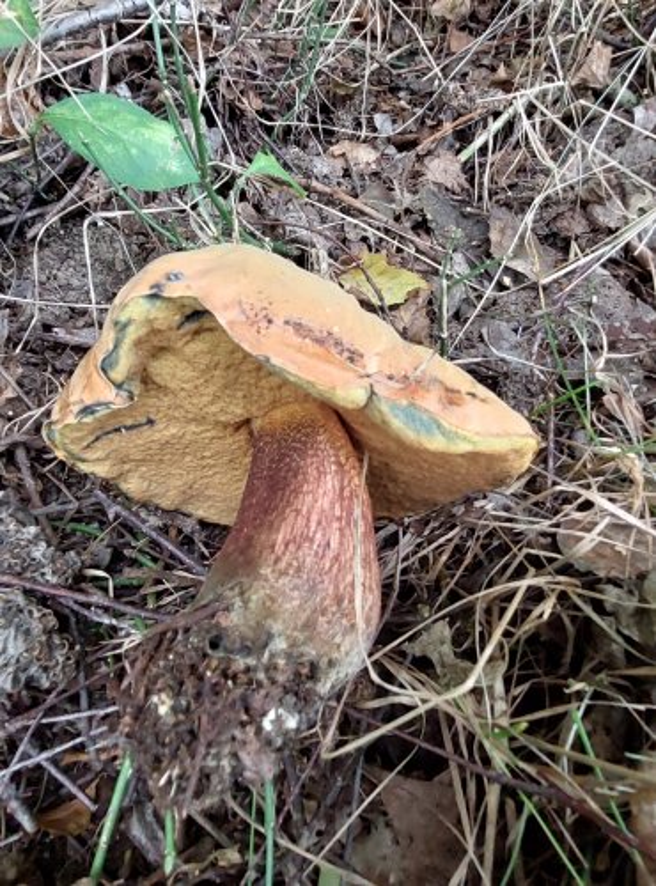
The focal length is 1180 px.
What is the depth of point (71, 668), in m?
0.33
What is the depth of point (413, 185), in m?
0.44
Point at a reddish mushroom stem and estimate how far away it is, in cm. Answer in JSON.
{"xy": [263, 615], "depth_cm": 28.0}
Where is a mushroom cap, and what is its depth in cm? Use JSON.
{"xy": [256, 365], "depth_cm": 28.6}
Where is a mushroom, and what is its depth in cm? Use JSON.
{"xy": [275, 474], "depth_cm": 30.0}
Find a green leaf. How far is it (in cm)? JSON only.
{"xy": [123, 140], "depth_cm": 35.5}
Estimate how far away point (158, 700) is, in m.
0.28
